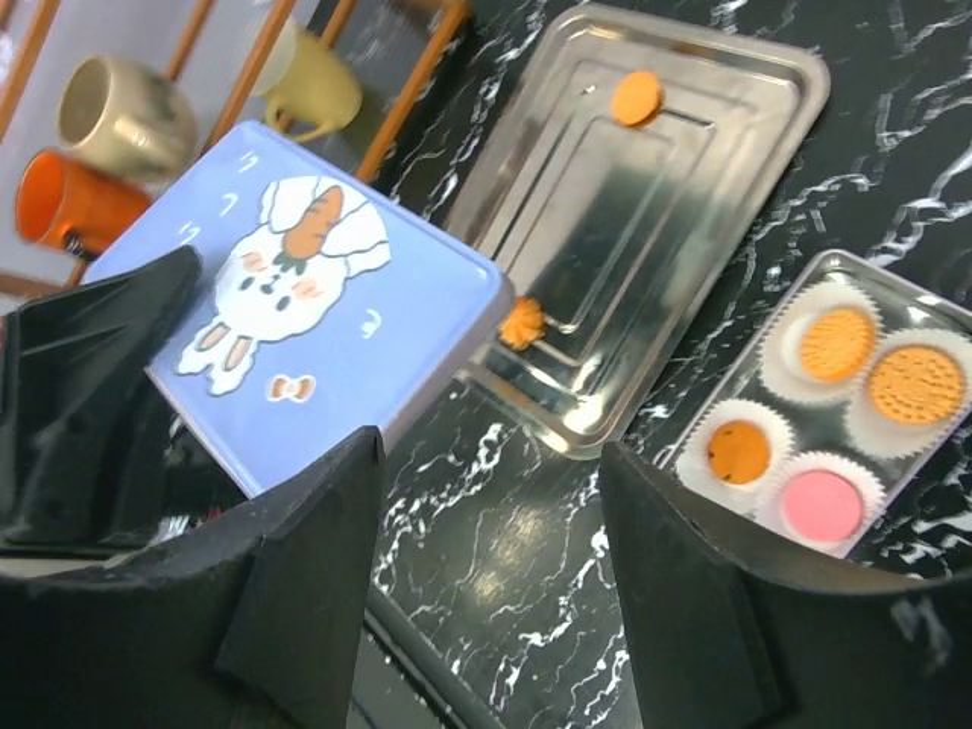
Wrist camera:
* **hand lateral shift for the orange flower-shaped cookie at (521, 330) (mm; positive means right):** 29
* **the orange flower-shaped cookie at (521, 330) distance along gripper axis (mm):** 280
